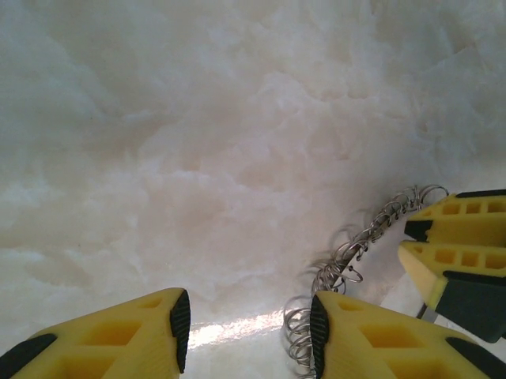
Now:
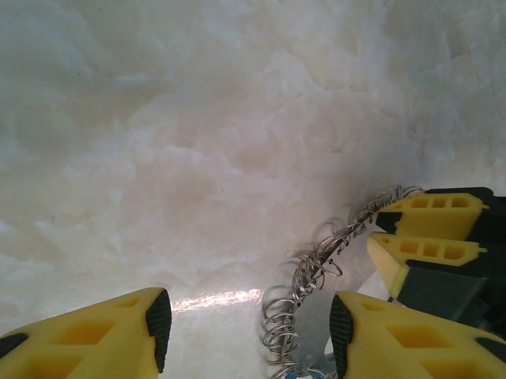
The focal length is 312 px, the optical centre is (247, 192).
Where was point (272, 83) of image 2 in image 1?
[268, 102]
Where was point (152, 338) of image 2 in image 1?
on the gripper
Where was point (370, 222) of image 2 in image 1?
[388, 225]
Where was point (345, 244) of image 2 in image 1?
[364, 249]
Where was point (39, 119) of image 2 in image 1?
[61, 160]
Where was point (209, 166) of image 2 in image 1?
[215, 185]
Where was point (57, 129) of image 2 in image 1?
[76, 167]
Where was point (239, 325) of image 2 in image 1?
[263, 338]
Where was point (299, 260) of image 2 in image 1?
[317, 269]
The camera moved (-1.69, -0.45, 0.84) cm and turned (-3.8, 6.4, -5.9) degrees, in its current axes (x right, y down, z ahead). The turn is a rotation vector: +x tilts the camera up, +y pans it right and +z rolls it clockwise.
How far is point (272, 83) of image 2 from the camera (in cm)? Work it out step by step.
Match in image 1: (268, 102)
Lens distortion: small
Corrected for the turn = (268, 102) rotated by (3.8, -6.4, 5.9) degrees = (244, 80)
Parallax in x = 244 - 272 = -28 px
Pixels from centre = 244 - 247 = -3 px
Depth = (focal length · move right - pixels from centre · move ahead) / parallax = (312 · (-1.69) - (-3) · 0.84) / (-28) = (-527.28 - (-2.52)) / (-28) = -524.76 / (-28) = 18.7 cm
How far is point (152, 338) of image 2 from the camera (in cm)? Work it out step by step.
Match in image 1: it moves with the camera, so can't triangulate
Depth ≈ 8.1 cm
